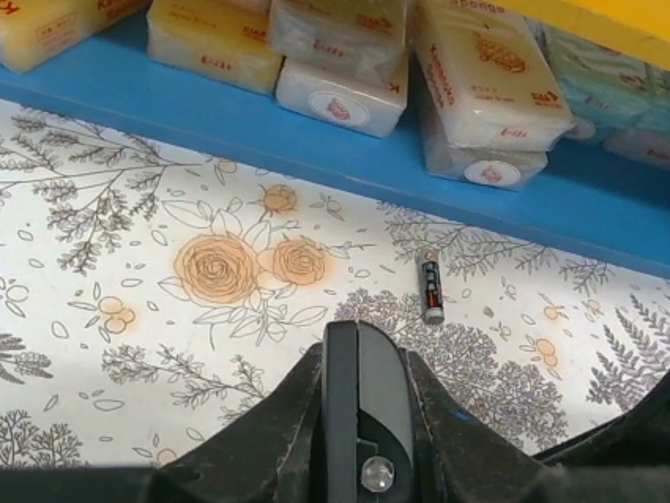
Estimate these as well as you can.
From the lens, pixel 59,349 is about 10.1 in away.
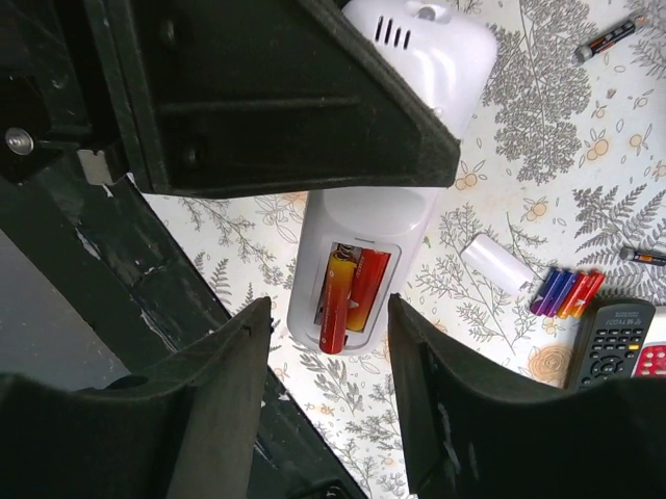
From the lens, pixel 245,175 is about 4.4 in away.
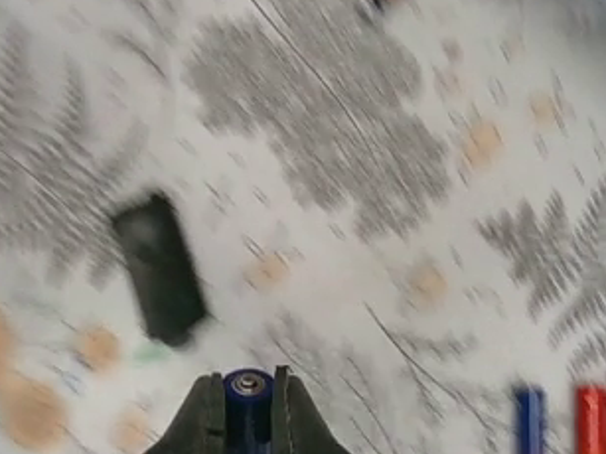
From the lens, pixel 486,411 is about 11.4 in away.
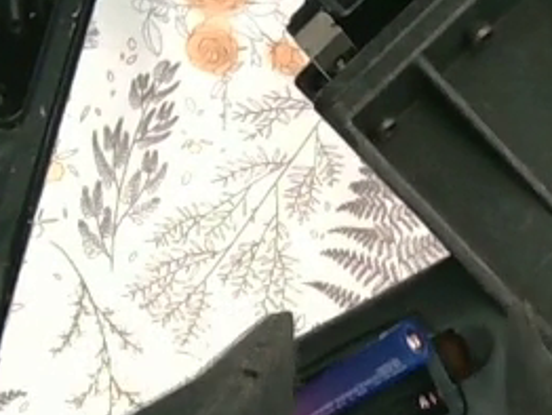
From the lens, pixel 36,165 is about 16.0 in away.
